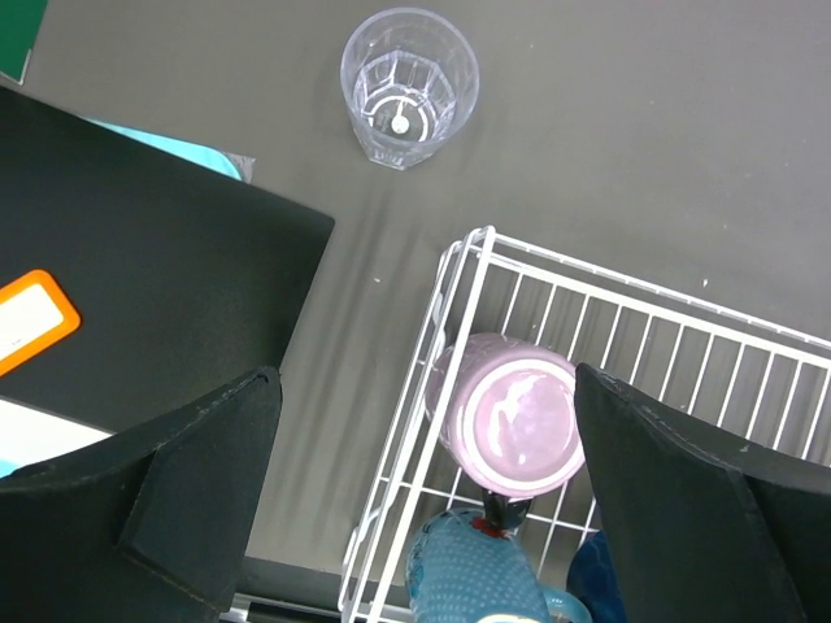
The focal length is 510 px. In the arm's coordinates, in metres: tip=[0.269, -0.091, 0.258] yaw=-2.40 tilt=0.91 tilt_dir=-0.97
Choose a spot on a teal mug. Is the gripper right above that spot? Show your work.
Teal mug: at (471, 574)
Where the gripper would land: (373, 346)
Gap right in the image: about 0.046 m
Gap up in the image: about -0.121 m
Image right, in the arm's axes = (cos(yaw), sin(yaw)) = (cos(-2.40), sin(-2.40)) = (-0.737, -0.675)
Image up, in the arm's axes = (-sin(yaw), cos(yaw)) = (0.675, -0.737)
Move = gap right * image right + gap up * image up = 0.046 * (-0.737, -0.675) + (-0.121) * (0.675, -0.737) = (-0.116, 0.058) m
Target = tip + move = (0.269, -0.091) + (-0.116, 0.058) = (0.153, -0.033) m
Length of the move = sqrt((-0.116)^2 + 0.058^2) = 0.130 m
Lined up (within 0.02 m)? 0.130 >= 0.02, so no
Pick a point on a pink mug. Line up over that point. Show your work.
Pink mug: at (509, 428)
Where the gripper would land: (373, 346)
Gap right in the image: about 0.065 m
Gap up in the image: about -0.040 m
Image right, in the arm's axes = (cos(yaw), sin(yaw)) = (cos(-2.40), sin(-2.40)) = (-0.737, -0.675)
Image up, in the arm's axes = (-sin(yaw), cos(yaw)) = (0.675, -0.737)
Move = gap right * image right + gap up * image up = 0.065 * (-0.737, -0.675) + (-0.040) * (0.675, -0.737) = (-0.075, -0.014) m
Target = tip + move = (0.269, -0.091) + (-0.075, -0.014) = (0.194, -0.105) m
Length of the move = sqrt((-0.075)^2 + (-0.014)^2) = 0.076 m
Lined up already (within 0.02 m)? 0.076 >= 0.02, so no
